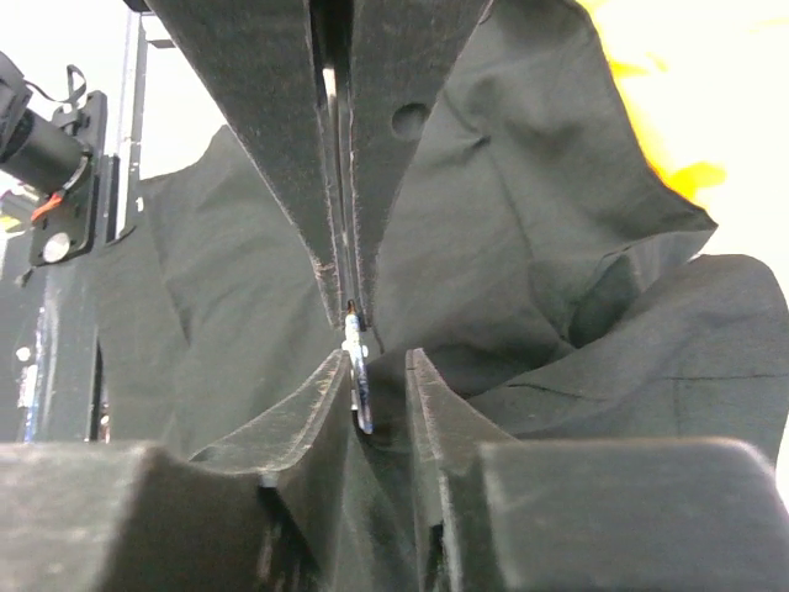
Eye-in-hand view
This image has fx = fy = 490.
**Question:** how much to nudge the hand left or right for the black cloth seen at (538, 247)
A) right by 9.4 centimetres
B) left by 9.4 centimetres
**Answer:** A) right by 9.4 centimetres

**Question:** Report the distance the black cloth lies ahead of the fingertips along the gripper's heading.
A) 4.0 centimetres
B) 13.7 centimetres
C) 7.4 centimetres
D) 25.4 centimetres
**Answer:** B) 13.7 centimetres

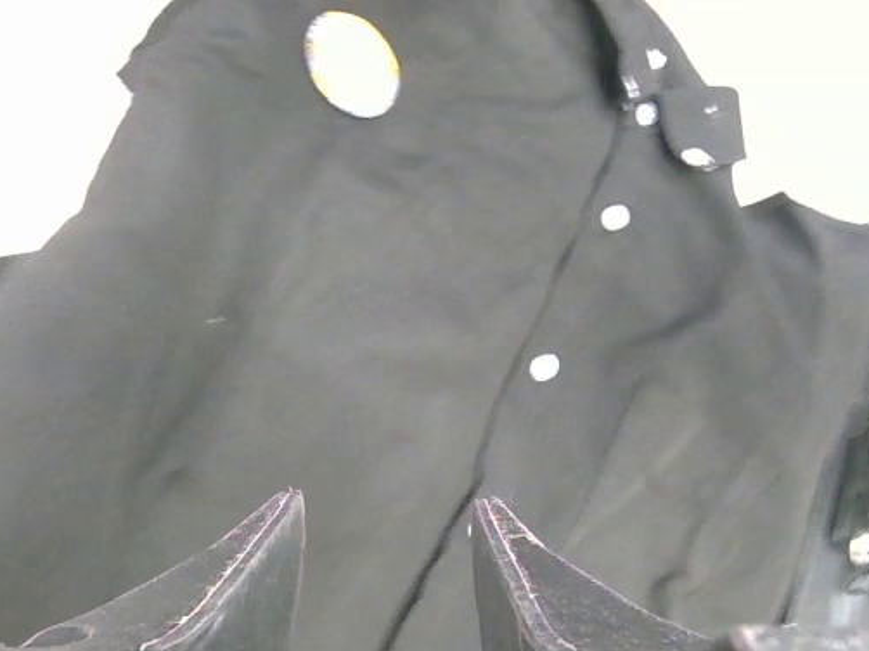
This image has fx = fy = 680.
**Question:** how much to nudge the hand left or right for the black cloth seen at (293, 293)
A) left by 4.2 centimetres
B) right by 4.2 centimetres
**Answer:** A) left by 4.2 centimetres

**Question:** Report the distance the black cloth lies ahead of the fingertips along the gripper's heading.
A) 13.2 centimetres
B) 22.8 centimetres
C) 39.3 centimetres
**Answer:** A) 13.2 centimetres

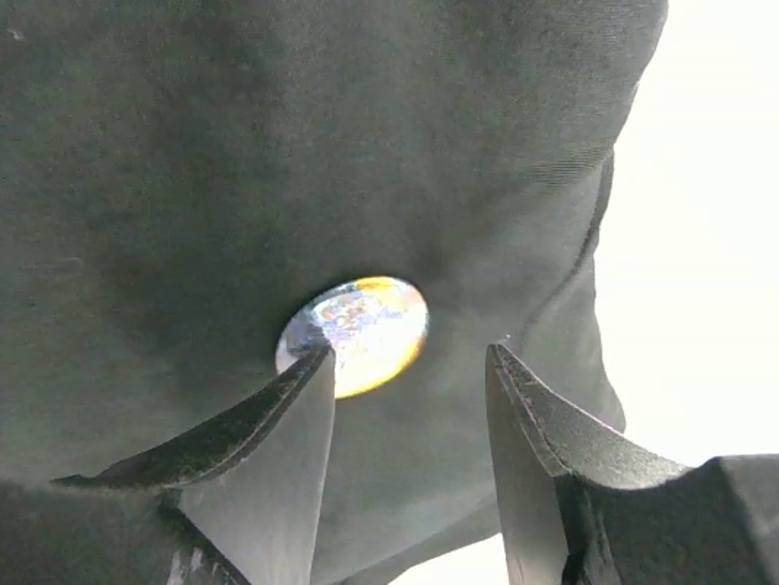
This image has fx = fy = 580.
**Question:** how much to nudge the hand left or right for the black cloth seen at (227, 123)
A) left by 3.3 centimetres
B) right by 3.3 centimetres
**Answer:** A) left by 3.3 centimetres

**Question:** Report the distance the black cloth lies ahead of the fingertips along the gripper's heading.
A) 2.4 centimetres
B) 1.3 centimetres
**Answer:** B) 1.3 centimetres

